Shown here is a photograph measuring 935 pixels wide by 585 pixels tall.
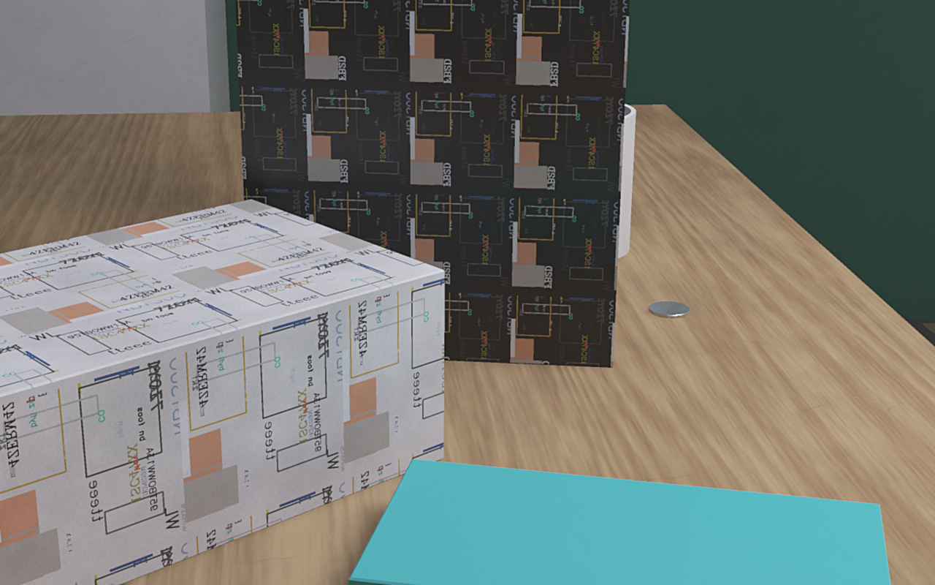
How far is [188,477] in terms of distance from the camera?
58.8cm

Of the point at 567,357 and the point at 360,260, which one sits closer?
the point at 360,260

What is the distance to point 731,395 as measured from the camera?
759 mm

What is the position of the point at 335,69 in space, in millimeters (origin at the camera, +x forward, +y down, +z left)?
(751, -113, 67)

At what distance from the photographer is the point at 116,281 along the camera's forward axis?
0.636 metres

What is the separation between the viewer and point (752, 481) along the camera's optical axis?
0.668 metres

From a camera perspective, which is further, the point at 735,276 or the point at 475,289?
the point at 735,276

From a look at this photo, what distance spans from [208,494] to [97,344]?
0.078 meters

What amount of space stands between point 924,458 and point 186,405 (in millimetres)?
344

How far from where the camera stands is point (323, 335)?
617 mm

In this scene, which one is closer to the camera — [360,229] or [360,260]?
[360,260]

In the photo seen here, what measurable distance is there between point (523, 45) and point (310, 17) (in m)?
0.108

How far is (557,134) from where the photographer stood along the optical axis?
752 millimetres

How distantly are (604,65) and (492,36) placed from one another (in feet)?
0.189

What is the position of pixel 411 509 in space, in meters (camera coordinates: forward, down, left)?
(0.590, 0.086, 0.022)

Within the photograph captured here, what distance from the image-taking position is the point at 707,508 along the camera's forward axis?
0.593 m

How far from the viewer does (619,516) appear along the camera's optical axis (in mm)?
586

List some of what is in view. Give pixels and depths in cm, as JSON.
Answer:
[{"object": "coin", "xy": [669, 309], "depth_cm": 87.2}]
